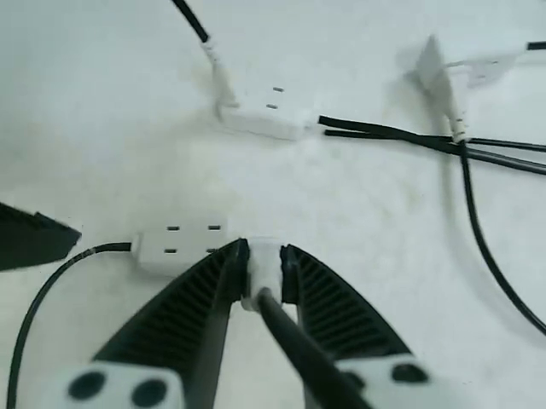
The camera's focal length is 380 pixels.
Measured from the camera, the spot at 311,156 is 227 mm away.
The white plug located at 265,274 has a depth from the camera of 122 mm.
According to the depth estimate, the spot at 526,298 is 187 mm from the camera.
